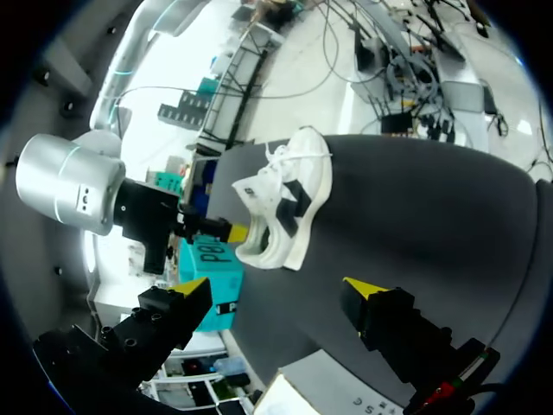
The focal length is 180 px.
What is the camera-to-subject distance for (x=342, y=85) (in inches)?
49.43

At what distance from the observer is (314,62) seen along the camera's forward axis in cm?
160.2

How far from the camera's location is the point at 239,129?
3.016 meters

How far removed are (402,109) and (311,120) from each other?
0.952 m

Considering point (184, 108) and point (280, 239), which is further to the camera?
point (184, 108)

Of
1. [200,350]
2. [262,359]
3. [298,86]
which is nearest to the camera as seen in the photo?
[262,359]

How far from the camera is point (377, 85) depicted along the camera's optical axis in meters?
0.681

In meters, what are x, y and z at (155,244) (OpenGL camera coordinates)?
(-0.142, -0.037, -0.176)

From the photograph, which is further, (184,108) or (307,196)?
(184,108)

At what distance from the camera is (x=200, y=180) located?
9.311 ft

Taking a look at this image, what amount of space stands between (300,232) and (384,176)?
7.02 inches

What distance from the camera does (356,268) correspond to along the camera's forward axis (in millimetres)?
257

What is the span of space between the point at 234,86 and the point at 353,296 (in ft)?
12.072

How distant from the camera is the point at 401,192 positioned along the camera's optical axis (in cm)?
21.4

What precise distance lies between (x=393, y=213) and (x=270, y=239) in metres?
0.210

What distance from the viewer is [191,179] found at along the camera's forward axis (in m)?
2.394

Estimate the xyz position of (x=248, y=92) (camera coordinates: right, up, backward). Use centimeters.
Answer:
(-54.9, 227.2, -292.2)

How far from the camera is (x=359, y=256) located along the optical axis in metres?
0.256

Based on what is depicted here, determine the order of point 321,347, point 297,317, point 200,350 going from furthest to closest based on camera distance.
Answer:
point 200,350, point 297,317, point 321,347

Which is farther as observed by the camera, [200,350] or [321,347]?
[200,350]

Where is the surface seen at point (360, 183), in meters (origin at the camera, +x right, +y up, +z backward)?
(0.136, 0.046, -0.274)

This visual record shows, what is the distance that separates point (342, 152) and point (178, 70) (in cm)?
340.1

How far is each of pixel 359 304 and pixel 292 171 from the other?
0.891ft
